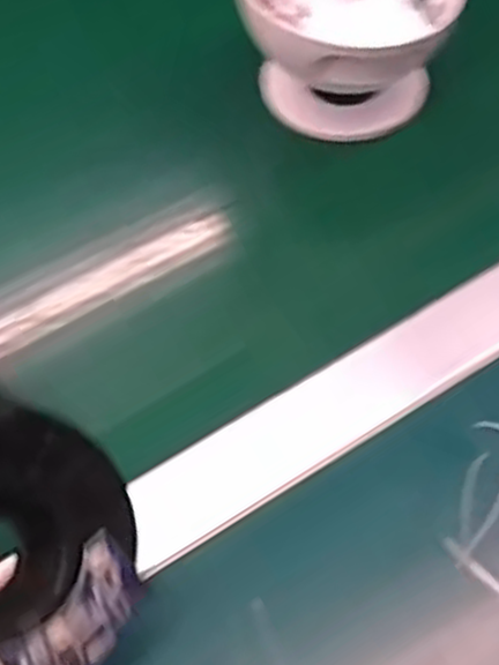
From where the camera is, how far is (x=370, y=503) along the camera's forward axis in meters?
0.382

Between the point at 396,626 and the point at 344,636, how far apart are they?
0.071 ft

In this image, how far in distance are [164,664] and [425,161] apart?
24.89 inches

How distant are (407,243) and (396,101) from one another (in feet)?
1.397

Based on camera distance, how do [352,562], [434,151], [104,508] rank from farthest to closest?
[434,151] > [352,562] > [104,508]

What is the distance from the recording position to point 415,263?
3.103 ft

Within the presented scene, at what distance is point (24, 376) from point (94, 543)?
2.607 feet

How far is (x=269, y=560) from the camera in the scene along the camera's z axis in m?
0.368

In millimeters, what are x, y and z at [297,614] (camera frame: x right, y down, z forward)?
(20, 116, 359)

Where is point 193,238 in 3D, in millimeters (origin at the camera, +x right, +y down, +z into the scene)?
(-29, -50, 481)

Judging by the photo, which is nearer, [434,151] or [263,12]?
[263,12]

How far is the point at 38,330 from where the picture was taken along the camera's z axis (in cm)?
44.8

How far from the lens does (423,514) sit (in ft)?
1.244

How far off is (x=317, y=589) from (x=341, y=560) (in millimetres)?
16

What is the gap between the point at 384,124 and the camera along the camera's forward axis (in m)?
0.523

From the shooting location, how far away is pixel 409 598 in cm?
36.0

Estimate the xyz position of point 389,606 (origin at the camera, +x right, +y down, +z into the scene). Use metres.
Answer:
(0.058, 0.113, 0.359)

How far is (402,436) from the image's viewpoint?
1.313 feet

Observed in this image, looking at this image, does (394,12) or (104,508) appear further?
(394,12)

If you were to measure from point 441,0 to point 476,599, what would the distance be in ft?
1.008

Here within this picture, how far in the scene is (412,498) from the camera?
1.257 feet

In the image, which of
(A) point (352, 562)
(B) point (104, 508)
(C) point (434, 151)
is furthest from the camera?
(C) point (434, 151)

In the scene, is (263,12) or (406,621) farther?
(263,12)
